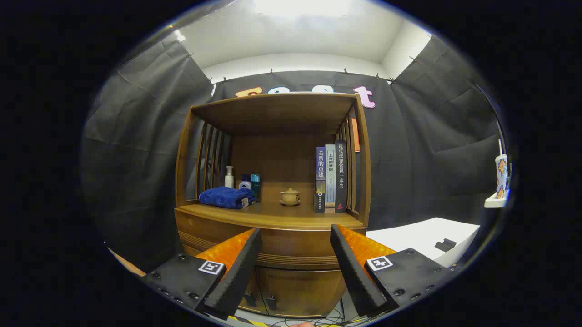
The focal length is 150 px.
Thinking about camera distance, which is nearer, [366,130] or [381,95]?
[366,130]

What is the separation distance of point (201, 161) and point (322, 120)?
1.776 feet

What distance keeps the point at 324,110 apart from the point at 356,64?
1.381 m

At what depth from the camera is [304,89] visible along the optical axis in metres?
1.142

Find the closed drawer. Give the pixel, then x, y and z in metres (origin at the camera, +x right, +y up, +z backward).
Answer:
[291,247], at (-0.008, -0.212, -0.306)

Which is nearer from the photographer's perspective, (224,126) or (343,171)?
(343,171)

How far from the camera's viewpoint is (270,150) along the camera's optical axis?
2.448ft

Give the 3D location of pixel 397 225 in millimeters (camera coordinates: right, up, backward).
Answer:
(821, -520, -902)

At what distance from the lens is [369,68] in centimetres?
108.9

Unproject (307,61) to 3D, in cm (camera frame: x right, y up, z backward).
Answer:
(13.7, 132.0, -117.4)

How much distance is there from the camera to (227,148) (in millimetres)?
741

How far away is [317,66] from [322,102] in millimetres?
1217

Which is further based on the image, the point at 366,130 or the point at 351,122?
the point at 351,122

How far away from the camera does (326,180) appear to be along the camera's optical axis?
0.482 metres

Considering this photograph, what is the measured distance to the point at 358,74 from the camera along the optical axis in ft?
3.615

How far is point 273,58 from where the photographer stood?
48.05 inches

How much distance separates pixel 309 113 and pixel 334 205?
378mm

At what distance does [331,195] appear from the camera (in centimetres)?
47.3
